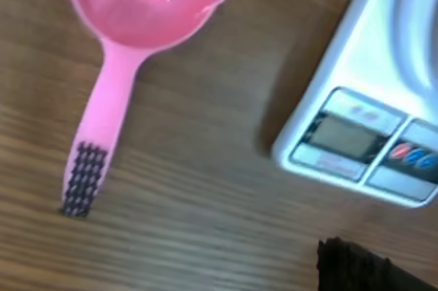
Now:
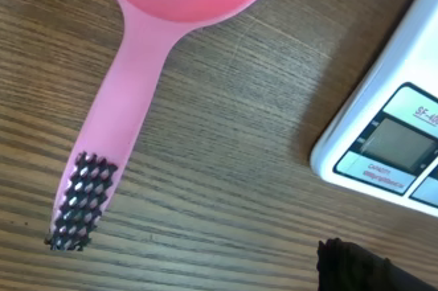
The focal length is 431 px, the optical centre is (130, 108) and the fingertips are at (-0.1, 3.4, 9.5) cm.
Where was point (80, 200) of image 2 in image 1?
[82, 177]
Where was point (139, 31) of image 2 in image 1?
[115, 56]
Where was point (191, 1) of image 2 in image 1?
[151, 34]
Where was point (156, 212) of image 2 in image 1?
[146, 196]
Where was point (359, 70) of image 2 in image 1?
[304, 80]
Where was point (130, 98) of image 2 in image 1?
[112, 103]
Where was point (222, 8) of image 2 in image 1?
[173, 38]
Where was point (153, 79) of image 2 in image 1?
[127, 89]
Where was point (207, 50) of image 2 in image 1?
[176, 68]
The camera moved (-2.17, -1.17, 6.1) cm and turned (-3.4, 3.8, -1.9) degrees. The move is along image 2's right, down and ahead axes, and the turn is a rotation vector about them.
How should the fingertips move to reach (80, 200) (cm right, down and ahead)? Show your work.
In image 1: (82, 177)
Lens distortion: small
Corrected for the turn = (82, 177) rotated by (3.4, -3.8, 1.9) degrees = (51, 149)
Shift in y = 149 − 200 = -51 px
Pixels from centre = 149 − 108 = 41 px
Depth = (focal length × move down − pixels from centre × move ahead) / shift = (431 × (-1.17) − 41 × 6.1) / (-51) = (-504.27 − 250.1) / (-51) = -754.37 / (-51) = 14.8 cm
Right of the camera = (x − centre x) × depth / focal length = (80 − 130) × 14.8 / 431 = -1.7 cm
Down from the camera = (y − centre y) × depth / focal length = (200 − 108) × 14.8 / 431 = 3.2 cm
From the fingertips = (right, down, depth) − fingertips = (-1.7, 3.2, 14.8) − (-0.1, 3.4, 9.5) = (-1.6, -0.2, 5.3) cm
Between the fingers? no
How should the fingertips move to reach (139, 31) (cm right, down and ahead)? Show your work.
In image 1: (115, 56)
Lens distortion: small
Corrected for the turn = (115, 56) rotated by (3.4, -3.8, 1.9) degrees = (88, 29)
Shift in x = 88 − 139 = -51 px
Pixels from centre = 88 − 130 = -42 px
Depth = (focal length × move right − pixels from centre × move ahead) / shift = (431 × (-2.17) − (-42) × 6.1) / (-51) = (-935.27 − (-256.2)) / (-51) = -679.07 / (-51) = 13.3 cm
Right of the camera = (x − centre x) × depth / focal length = (139 − 130) × 13.3 / 431 = 0.3 cm
Down from the camera = (y − centre y) × depth / focal length = (31 − 108) × 13.3 / 431 = -2.4 cm
From the fingertips = (right, down, depth) − fingertips = (0.3, -2.4, 13.3) − (-0.1, 3.4, 9.5) = (0.4, -5.8, 3.8) cm
Between the fingers? no
